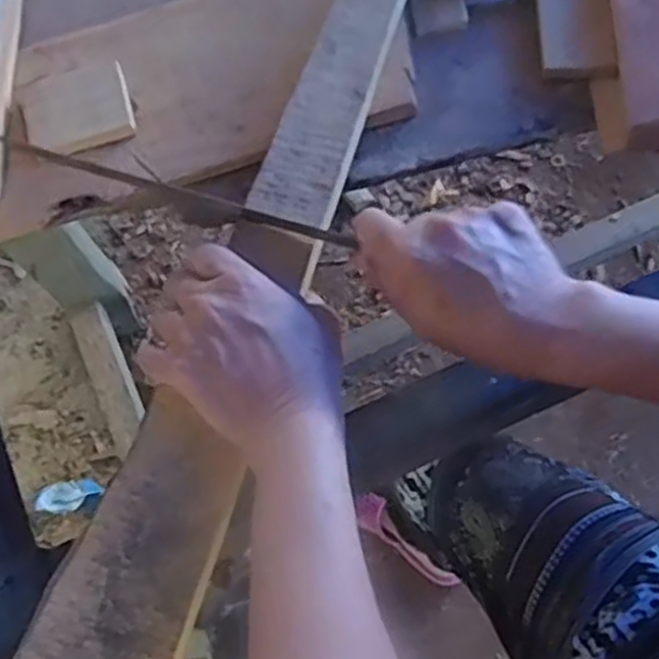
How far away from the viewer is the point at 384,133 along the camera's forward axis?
1.619ft

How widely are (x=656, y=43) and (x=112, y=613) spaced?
44.4 cm

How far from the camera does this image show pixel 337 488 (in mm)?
355

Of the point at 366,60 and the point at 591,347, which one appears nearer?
the point at 591,347

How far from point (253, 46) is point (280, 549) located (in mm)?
336

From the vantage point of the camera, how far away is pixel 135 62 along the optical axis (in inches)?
20.79

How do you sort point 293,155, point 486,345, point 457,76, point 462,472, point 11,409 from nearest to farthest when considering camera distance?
point 486,345 < point 293,155 < point 457,76 < point 462,472 < point 11,409

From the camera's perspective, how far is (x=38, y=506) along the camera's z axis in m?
1.109

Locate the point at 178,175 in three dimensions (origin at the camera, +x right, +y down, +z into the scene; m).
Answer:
(-0.093, -0.095, 0.490)

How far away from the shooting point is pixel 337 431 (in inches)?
14.93

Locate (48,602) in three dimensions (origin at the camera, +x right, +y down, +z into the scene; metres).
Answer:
(-0.146, 0.143, 0.397)

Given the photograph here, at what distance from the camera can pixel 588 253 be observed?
42.44 inches

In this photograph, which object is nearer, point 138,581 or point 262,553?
point 262,553

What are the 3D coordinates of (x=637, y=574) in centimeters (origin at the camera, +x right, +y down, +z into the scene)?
(21.3, 17.0, 51.4)

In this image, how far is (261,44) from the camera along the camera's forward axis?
51.6 centimetres

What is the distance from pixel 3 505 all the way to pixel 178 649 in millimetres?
174

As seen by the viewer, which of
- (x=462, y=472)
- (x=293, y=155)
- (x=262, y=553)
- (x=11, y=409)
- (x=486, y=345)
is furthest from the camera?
(x=11, y=409)

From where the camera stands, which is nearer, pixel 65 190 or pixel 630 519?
pixel 65 190

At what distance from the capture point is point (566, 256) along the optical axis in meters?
1.083

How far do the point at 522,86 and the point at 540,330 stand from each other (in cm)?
20.6

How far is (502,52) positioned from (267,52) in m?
0.153

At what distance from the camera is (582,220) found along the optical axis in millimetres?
1206

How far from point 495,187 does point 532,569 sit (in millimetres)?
822
